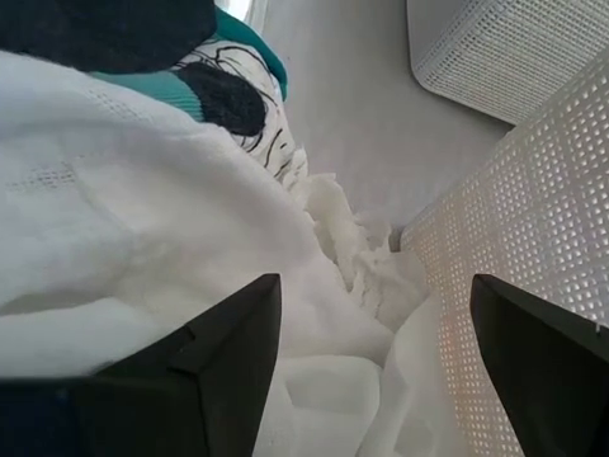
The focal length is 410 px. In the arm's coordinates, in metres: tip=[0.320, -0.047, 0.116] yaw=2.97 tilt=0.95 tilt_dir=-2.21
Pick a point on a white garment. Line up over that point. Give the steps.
White garment: pixel (123, 229)
Spot straight below the gripper: (288, 336)
Gap right in the image ≈ -0.063 m
Gap up in the image ≈ 0.011 m
Image right, in the arm's axes = (cos(yaw), sin(yaw)) = (cos(2.97), sin(2.97)) = (-0.985, 0.171)
Image up, in the arm's axes = (-sin(yaw), cos(yaw)) = (-0.171, -0.985)
Move = gap right × image right + gap up × image up = -0.063 × (-0.985, 0.171) + 0.011 × (-0.171, -0.985) = (0.060, -0.022) m
New position = tip + move = (0.320, -0.047) + (0.060, -0.022) = (0.380, -0.069) m
Length of the move = √(0.060² + (-0.022)²) = 0.064 m
Lined up already (within 0.02 m)? 0.064 ≥ 0.02, so no
